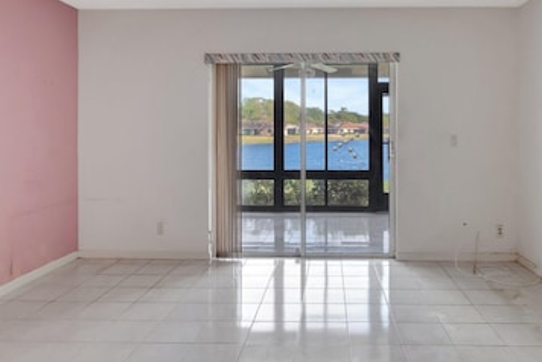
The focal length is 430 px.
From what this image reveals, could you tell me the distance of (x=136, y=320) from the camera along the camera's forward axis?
316cm

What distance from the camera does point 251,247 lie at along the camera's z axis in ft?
15.1

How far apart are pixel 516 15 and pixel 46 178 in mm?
4645

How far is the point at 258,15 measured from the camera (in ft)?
13.6

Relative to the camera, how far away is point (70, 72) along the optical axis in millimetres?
4357

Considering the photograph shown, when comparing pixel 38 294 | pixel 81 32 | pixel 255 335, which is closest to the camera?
pixel 255 335

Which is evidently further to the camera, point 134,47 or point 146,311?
point 134,47

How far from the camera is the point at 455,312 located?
2964 mm

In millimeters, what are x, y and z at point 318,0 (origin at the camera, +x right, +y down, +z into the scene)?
(450, -1660, 3743)

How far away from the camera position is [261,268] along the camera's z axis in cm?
419

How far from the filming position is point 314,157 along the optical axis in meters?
4.37

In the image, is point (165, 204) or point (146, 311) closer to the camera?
point (146, 311)

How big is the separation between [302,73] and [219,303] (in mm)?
2269

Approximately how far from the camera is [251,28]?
13.7 feet

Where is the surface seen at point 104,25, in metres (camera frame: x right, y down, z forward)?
(-1.63, -1.58, 4.38)

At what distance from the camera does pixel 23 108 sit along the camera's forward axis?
3803 mm

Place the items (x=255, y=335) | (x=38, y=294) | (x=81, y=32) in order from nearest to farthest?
(x=255, y=335), (x=38, y=294), (x=81, y=32)

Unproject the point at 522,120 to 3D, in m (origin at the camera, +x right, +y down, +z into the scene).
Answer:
(2.41, -0.57, 3.74)

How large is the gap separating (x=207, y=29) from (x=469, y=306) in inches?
134

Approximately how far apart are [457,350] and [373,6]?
9.93 ft

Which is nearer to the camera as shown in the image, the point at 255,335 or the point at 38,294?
the point at 255,335

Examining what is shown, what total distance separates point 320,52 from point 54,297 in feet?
10.0

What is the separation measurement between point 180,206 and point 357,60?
2284mm
